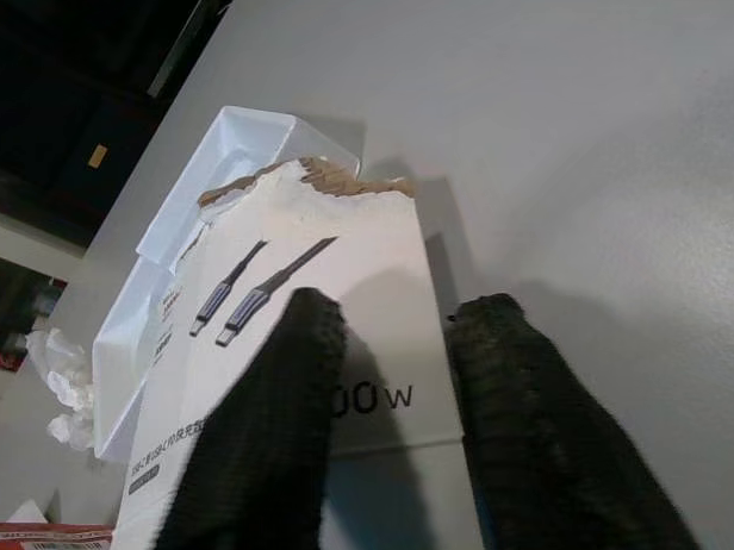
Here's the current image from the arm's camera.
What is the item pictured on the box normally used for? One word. Charging
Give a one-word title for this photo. Packaging
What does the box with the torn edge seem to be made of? It seems to be made of white-coated cardboard, with brown showing where it's torn.
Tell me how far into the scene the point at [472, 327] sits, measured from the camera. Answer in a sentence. Along the camera's viewing axis, the point at [472, 327] is 9.0 centimetres out.
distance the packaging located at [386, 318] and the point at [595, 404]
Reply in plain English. Straight-line distance, the packaging located at [386, 318] to the point at [595, 404]: 4.7 centimetres.
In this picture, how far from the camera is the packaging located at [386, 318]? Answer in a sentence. The packaging located at [386, 318] is at a depth of 10.8 centimetres.
